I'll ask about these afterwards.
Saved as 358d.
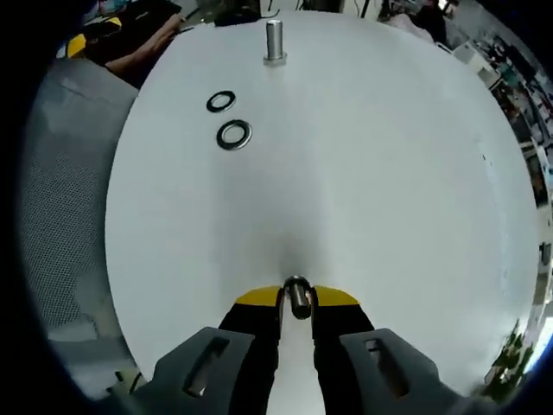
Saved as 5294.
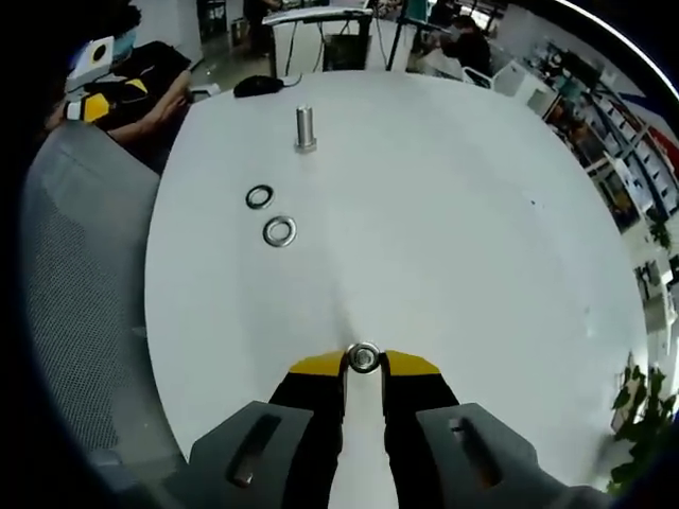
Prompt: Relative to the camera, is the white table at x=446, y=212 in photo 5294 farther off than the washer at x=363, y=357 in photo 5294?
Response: yes

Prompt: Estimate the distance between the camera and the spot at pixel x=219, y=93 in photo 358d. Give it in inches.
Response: Somewhere near 7.1 in.

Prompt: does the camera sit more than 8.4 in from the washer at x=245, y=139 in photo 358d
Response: no

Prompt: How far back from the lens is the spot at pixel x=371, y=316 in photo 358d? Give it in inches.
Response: I'd say 5.2 in.

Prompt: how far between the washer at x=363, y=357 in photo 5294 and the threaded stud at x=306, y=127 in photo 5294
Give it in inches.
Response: That's roughly 10.4 in.

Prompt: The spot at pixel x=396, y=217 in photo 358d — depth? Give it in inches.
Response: Around 6.0 in.

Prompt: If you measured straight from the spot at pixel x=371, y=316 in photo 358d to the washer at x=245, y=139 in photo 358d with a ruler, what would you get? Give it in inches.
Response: Roughly 8.1 in in a straight line.

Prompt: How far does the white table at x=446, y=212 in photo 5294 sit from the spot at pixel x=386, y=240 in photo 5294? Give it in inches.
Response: 3.7 in or so.

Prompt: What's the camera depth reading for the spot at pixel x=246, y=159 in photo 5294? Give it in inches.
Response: The spot at pixel x=246, y=159 in photo 5294 sits about 10.7 in away.

